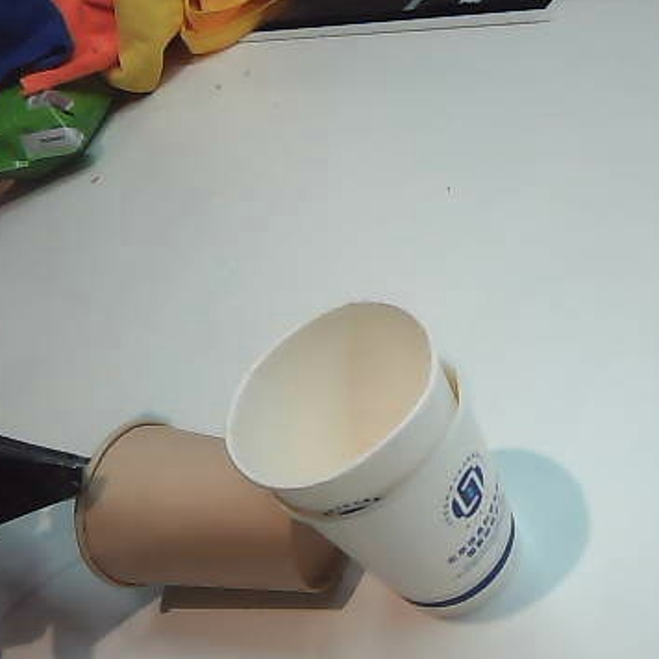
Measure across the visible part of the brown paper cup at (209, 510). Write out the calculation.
Physical span ~ 6.1 cm
Edges: (206, 586), (212, 438)
Span in the image = sqrt((212 - 206)**2 + (586 - 438)**2) = 148 px
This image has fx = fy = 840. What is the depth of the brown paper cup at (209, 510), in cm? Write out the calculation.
Depth = focal length * physical span / span in the image = 840 * 6.1 / 148 = 34.6 cm
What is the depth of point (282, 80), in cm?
71.8
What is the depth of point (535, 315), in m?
0.400
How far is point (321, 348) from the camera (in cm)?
28.6
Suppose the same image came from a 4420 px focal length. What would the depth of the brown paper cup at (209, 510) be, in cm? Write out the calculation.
Depth = focal length * physical span / span in the image = 4420 * 6.1 / 148 = 182.2 cm
